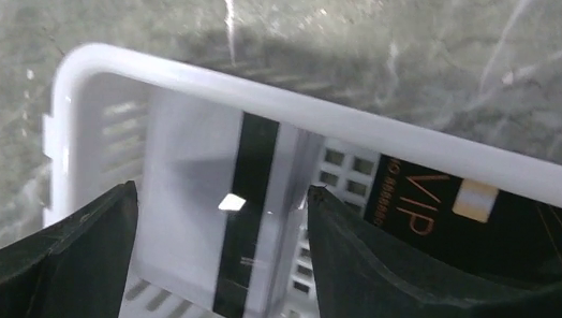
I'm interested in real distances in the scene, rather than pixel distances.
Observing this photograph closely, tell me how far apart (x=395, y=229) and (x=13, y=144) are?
180mm

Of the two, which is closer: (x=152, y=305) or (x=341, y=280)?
(x=341, y=280)

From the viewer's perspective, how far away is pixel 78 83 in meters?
0.130

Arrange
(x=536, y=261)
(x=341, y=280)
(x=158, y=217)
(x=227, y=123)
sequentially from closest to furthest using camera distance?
(x=341, y=280)
(x=536, y=261)
(x=227, y=123)
(x=158, y=217)

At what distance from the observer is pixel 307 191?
15.1 cm

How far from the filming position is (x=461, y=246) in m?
0.133

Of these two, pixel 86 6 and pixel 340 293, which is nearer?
pixel 340 293

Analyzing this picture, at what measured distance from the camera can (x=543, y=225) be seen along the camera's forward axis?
123 mm

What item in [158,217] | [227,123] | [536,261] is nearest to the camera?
[536,261]

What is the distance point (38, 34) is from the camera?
7.35 inches

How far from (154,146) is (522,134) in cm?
11.5

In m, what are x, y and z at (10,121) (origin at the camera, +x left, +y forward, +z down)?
(0.129, 0.209, -0.017)

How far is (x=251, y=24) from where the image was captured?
15.2cm

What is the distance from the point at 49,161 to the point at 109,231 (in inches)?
4.52

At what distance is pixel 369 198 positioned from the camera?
14.1 cm

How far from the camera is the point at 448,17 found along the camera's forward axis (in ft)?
0.432

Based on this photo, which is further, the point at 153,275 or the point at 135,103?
the point at 153,275

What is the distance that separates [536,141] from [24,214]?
22.2cm

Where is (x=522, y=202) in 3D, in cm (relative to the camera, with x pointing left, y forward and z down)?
(-6.0, 12.3, 1.1)

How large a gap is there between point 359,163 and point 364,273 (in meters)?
0.073

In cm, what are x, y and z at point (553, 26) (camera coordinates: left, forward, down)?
(-7.0, 12.4, -3.4)

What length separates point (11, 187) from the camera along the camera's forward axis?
0.223 metres

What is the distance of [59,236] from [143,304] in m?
0.091
